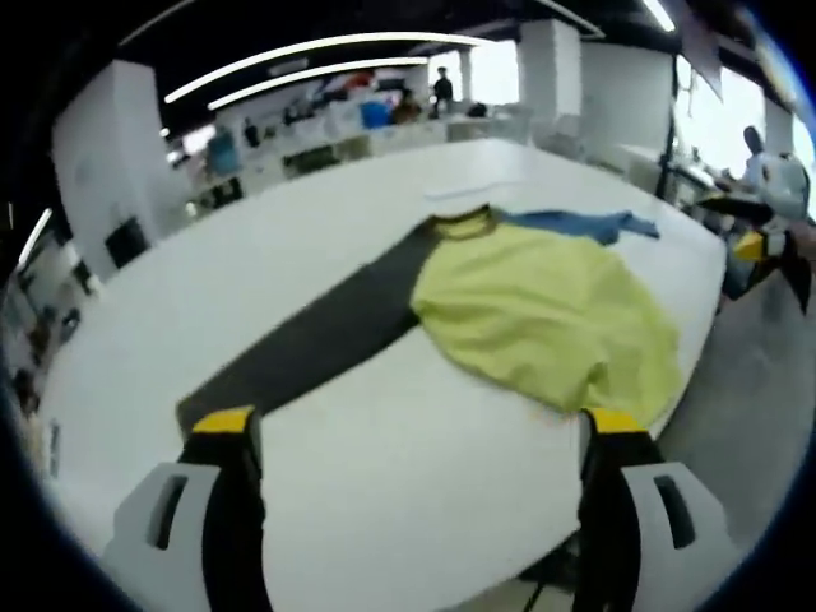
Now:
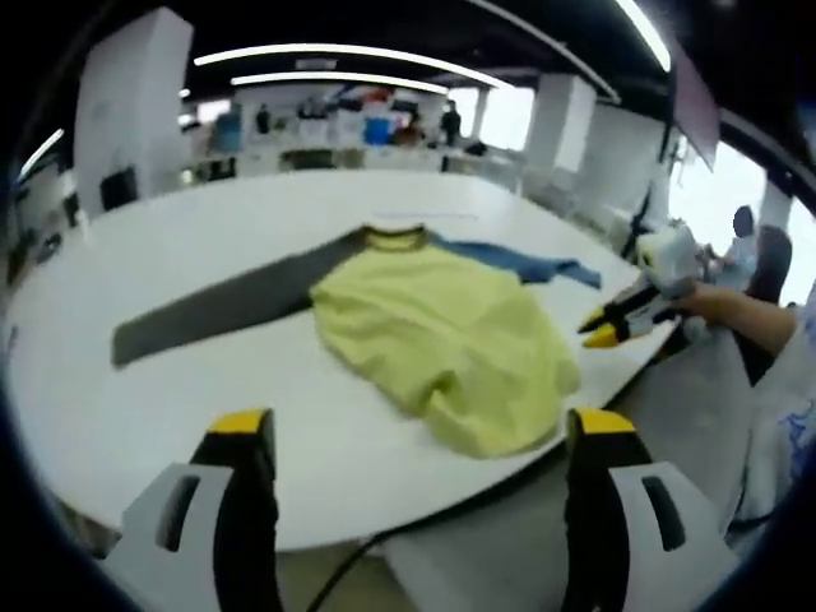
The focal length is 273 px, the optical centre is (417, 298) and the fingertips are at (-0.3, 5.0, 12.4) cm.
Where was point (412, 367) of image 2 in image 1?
[560, 367]
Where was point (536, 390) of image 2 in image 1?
[651, 359]
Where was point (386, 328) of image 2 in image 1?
[519, 331]
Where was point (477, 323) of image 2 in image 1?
[589, 301]
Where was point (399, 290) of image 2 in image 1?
[503, 282]
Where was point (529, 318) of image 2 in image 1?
[627, 284]
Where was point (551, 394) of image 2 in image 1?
[668, 361]
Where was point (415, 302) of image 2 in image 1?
[526, 293]
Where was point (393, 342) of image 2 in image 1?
[530, 344]
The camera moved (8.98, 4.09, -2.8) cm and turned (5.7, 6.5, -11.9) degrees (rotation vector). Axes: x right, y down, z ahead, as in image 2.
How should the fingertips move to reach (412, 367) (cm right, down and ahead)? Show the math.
Match in image 1: (560, 367)
Lens distortion: too large to triangulate
Estimated depth ≈ 24.0 cm
Right of the camera ≈ -0.5 cm
Down from the camera ≈ 6.3 cm
From the fingertips = (right, down, depth) − fingertips = (-0.5, 6.3, 24.0) − (-0.3, 5.0, 12.4) = (-0.2, 1.3, 11.6) cm
Would closing now pinch that exact spot? no
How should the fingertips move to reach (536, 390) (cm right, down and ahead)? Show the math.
Match in image 1: (651, 359)
Lens distortion: too large to triangulate
Estimated depth ≈ 25.3 cm
Right of the camera ≈ 12.3 cm
Down from the camera ≈ 9.6 cm
From the fingertips = (right, down, depth) − fingertips = (12.3, 9.6, 25.3) − (-0.3, 5.0, 12.4) = (12.6, 4.6, 12.9) cm
Would closing now pinch that exact spot? no
